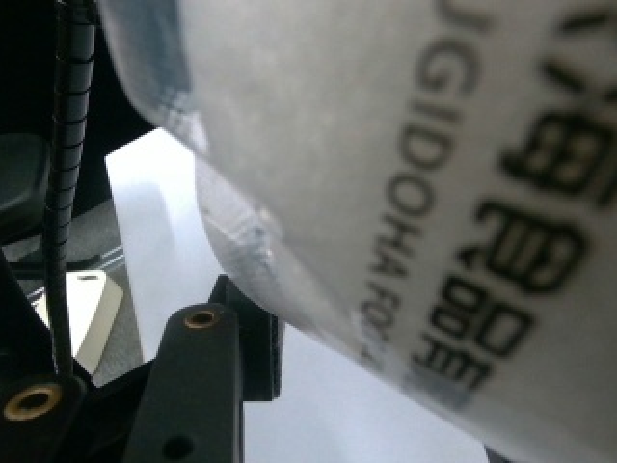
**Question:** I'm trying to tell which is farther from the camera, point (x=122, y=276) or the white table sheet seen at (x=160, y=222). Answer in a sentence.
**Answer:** Comparing the white table sheet seen at (x=160, y=222) and point (x=122, y=276), the more distant object is point (x=122, y=276).

